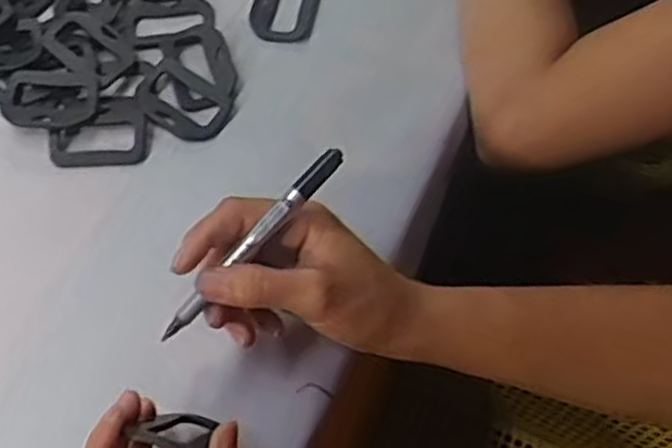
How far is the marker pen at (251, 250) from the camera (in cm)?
36.7
